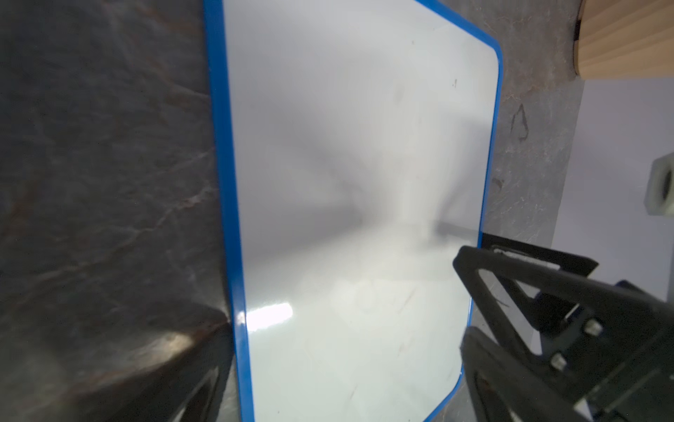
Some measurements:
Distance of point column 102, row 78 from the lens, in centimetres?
6.6 centimetres

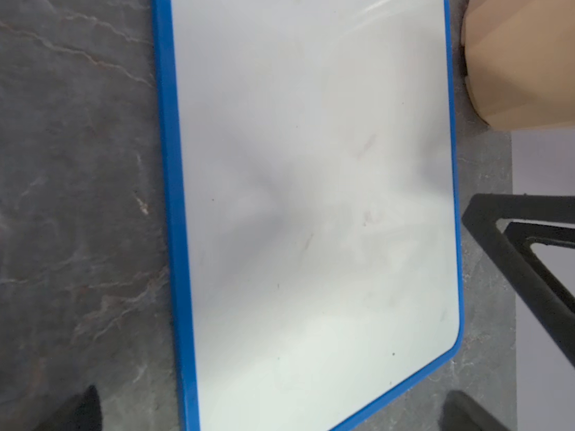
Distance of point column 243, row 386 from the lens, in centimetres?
13.2 centimetres

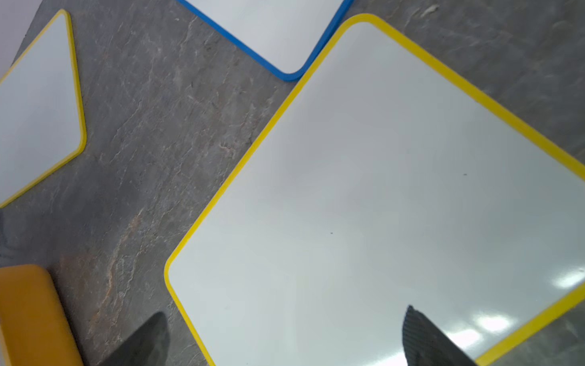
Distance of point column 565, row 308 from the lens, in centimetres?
15.4 centimetres

